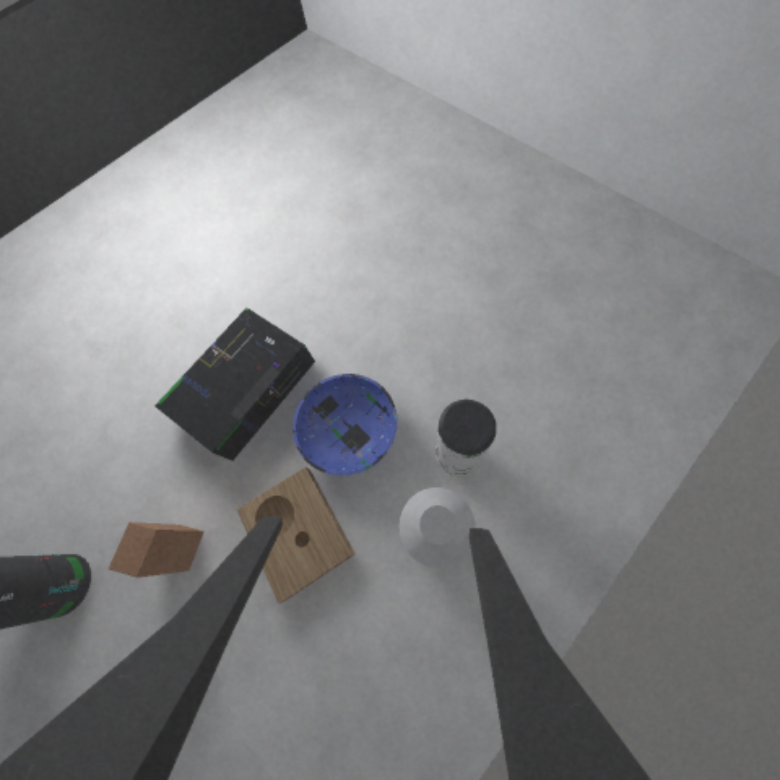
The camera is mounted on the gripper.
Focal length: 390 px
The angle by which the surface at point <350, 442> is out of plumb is 88°.
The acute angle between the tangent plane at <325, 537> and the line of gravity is 90°.
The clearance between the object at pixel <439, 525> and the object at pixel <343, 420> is 2.4 in.
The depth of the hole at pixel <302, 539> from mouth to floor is 0.5 in.
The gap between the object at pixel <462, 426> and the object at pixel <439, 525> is 1.1 in.
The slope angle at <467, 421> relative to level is 0°.
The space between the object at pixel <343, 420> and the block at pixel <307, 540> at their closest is 0.4 in.
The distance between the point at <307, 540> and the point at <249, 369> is 8.5 in.
